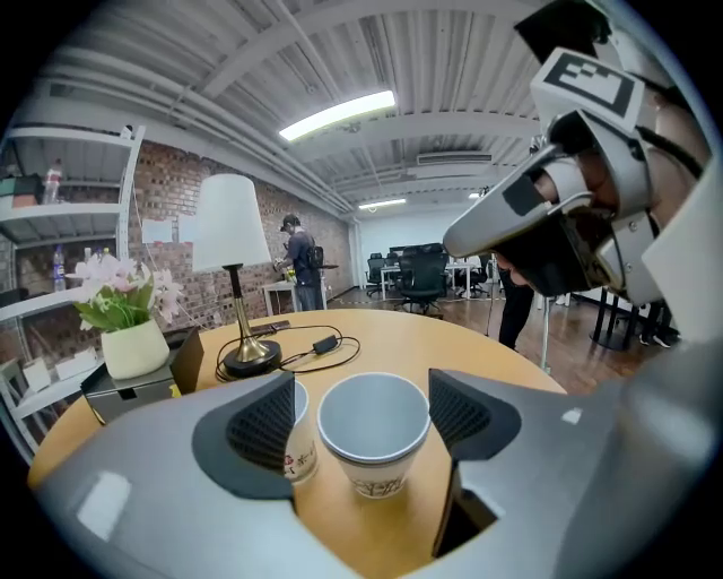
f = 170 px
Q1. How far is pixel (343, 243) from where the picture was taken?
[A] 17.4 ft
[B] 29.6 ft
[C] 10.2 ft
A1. A

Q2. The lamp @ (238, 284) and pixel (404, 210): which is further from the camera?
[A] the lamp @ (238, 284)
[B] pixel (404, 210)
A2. B

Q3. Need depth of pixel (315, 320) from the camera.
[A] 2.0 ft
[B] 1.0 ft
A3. A

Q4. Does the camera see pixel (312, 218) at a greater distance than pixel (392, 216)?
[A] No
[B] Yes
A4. A

